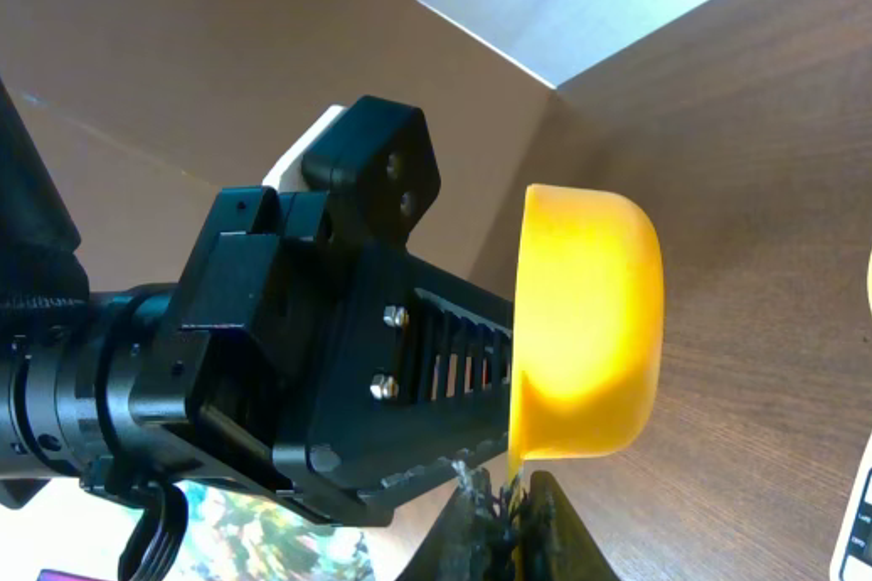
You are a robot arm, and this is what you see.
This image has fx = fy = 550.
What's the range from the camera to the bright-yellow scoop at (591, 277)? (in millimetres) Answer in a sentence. It's about 98 mm away.
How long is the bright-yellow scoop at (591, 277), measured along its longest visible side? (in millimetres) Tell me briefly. close to 52 mm
